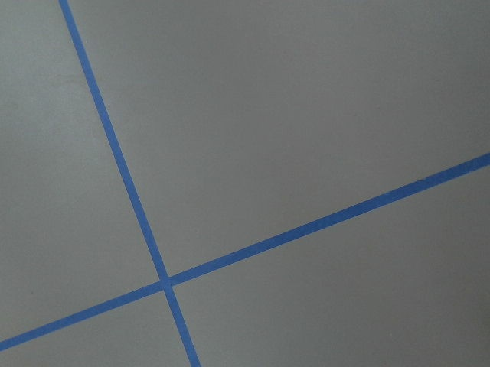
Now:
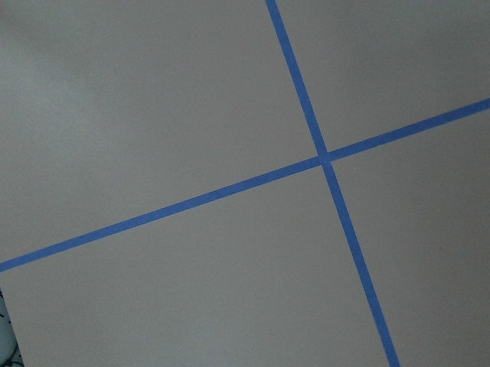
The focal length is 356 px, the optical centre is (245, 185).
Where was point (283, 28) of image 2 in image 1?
[123, 155]
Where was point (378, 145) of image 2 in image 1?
[217, 268]
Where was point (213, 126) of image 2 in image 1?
[67, 252]
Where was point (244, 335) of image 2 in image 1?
out of view
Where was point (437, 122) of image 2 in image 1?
[271, 244]
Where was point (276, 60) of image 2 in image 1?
[119, 186]
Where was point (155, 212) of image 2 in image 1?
[22, 334]
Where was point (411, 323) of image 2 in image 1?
out of view
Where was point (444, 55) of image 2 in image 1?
[273, 175]
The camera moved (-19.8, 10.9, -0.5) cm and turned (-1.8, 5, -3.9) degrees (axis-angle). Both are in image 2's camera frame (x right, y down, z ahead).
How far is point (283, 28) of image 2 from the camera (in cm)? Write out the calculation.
In image 1: (123, 155)
Lens distortion: small
Corrected for the turn = (123, 155) rotated by (1.8, -5, 3.9) degrees = (89, 133)
Shift in x = 89 − 283 = -194 px
Pixels from centre = 89 − 245 = -156 px
Depth = (focal length × move right − pixels from centre × move ahead) / shift = (356 × (-19.8) − (-156) × (-0.5)) / (-194) = (-7048.8 − 78) / (-194) = -7126.8 / (-194) = 36.7 cm
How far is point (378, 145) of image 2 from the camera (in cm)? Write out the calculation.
In image 1: (217, 268)
Lens distortion: small
Corrected for the turn = (217, 268) rotated by (1.8, -5, 3.9) degrees = (181, 254)
Shift in x = 181 − 378 = -197 px
Pixels from centre = 181 − 245 = -64 px
Depth = (focal length × move right − pixels from centre × move ahead) / shift = (356 × (-19.8) − (-64) × (-0.5)) / (-197) = (-7048.8 − 32) / (-197) = -7080.8 / (-197) = 35.9 cm
